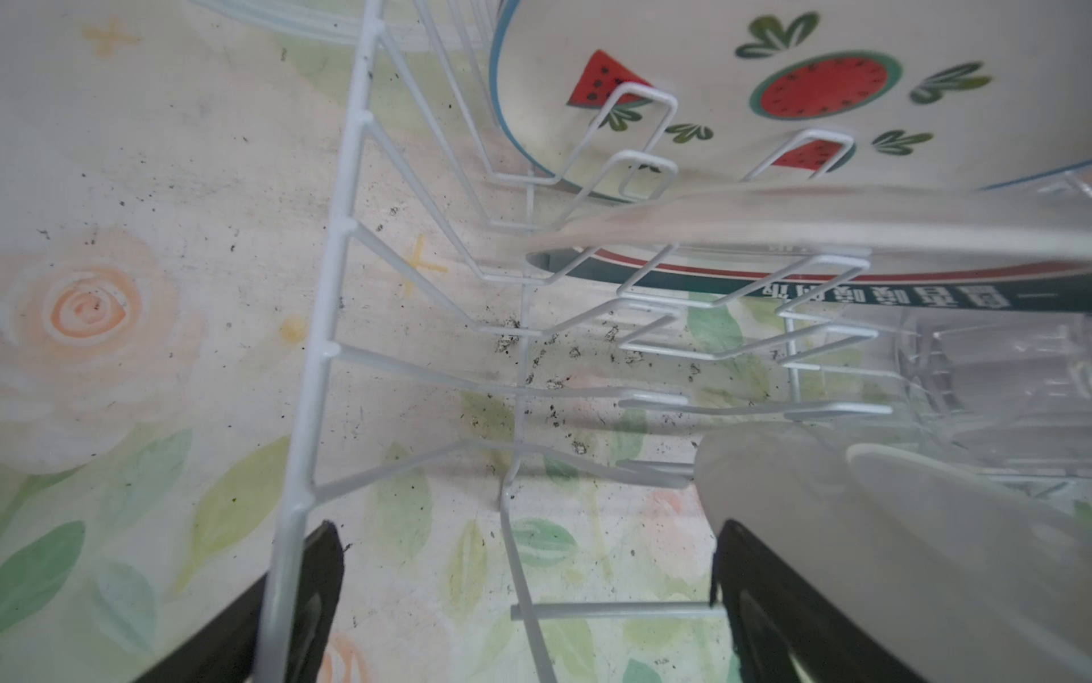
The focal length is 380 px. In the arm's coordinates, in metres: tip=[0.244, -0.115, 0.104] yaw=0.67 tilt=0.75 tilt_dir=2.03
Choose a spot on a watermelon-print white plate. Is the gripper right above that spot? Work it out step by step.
Watermelon-print white plate: at (953, 83)
Going straight down, the gripper lands at: (490, 496)
Offset right in the image ≈ 0.118 m
Offset up in the image ≈ 0.116 m
Image right, in the arm's axes = (cos(yaw), sin(yaw)) = (cos(0.67), sin(0.67)) = (0.784, 0.621)
Image up, in the arm's axes = (-sin(yaw), cos(yaw)) = (-0.621, 0.784)
Move = offset right × image right + offset up × image up = 0.118 × (0.784, 0.621) + 0.116 × (-0.621, 0.784) = (0.020, 0.164) m
Target = tip + move = (0.244, -0.115) + (0.020, 0.164) = (0.264, 0.049) m
Length of the move = √(0.020² + 0.164²) = 0.165 m
Lined up (within 0.02 m)? 0.165 ≥ 0.02, so no
